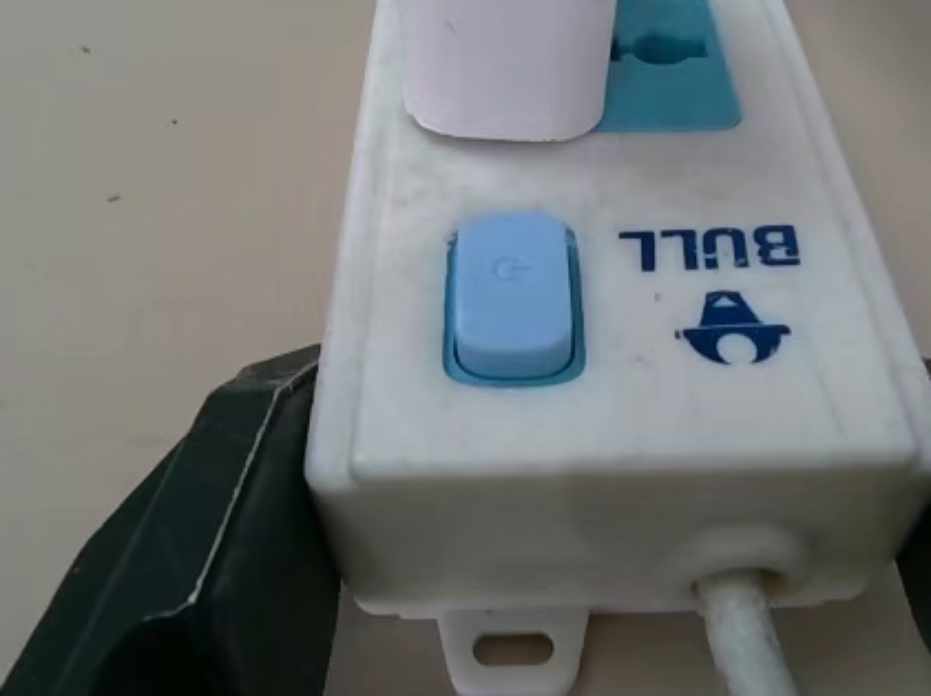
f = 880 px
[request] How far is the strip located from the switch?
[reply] 2.0 cm
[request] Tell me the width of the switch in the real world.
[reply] 1.3 cm
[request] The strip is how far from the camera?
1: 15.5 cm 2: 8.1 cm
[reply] 2
